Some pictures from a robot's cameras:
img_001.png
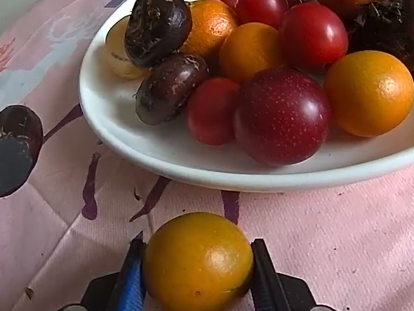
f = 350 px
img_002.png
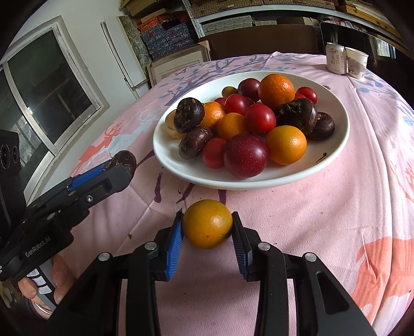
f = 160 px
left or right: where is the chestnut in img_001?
left
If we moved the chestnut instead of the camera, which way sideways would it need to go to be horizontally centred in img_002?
right
